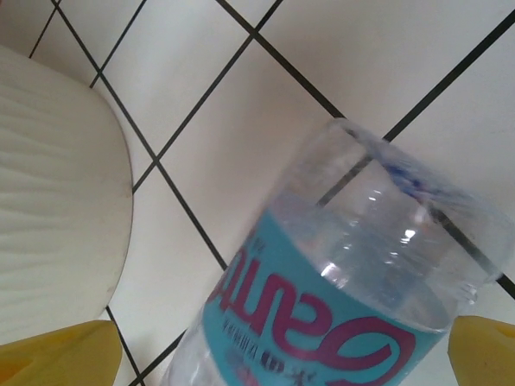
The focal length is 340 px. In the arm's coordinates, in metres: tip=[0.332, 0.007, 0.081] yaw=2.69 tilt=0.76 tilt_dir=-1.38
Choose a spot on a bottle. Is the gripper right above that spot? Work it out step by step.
Bottle: pixel (346, 301)
Going straight down, the gripper lands at: (283, 336)
Offset right in the image ~ 0.019 m
Offset up in the image ~ 0.011 m
Image right, in the arm's axes = (cos(yaw), sin(yaw)) = (cos(2.69), sin(2.69)) = (-0.900, 0.436)
Image up, in the arm's axes = (-sin(yaw), cos(yaw)) = (-0.436, -0.900)
Move = offset right * image right + offset up * image up = 0.019 * (-0.900, 0.436) + 0.011 * (-0.436, -0.900) = (-0.022, -0.002) m
Goal = tip + move = (0.332, 0.007) + (-0.022, -0.002) = (0.310, 0.005) m
Length of the move = sqrt((-0.022)**2 + (-0.002)**2) = 0.022 m
Lined up (within 0.02 m)? 0.022 >= 0.02, so no
